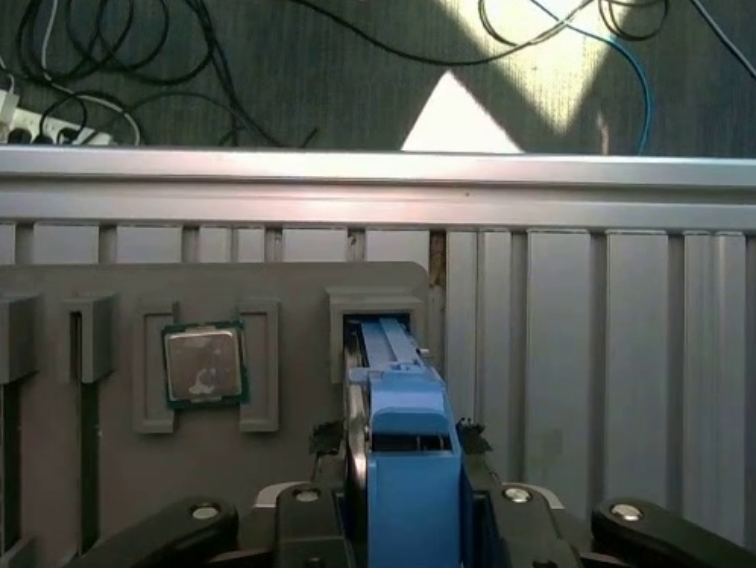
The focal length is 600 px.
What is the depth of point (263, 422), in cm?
27.0
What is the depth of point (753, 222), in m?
0.297
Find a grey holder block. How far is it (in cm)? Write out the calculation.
Position in the image: (258, 313)
Endpoints: (259, 298), (259, 432)
Size in the image = 432 - 298 = 134 px
True size: about 6.0 cm
Distance = focal length * true size / size in the image = 600 * 6.0 / 134 = 26.9 cm
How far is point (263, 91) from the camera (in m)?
1.124
